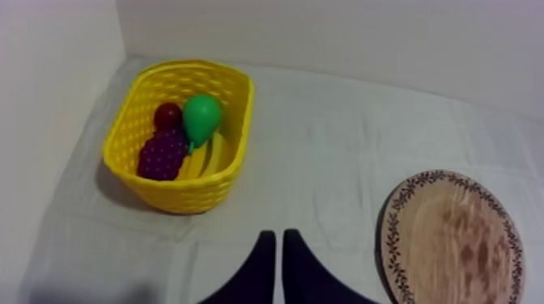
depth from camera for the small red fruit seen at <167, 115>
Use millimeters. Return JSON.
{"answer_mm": 479}

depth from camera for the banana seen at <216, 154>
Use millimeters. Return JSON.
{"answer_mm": 498}

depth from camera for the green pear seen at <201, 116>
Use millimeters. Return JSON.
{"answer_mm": 466}

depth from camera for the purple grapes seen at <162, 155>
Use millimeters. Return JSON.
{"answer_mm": 434}

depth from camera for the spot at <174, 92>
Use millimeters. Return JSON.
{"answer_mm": 500}

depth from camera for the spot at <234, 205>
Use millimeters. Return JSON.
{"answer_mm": 466}

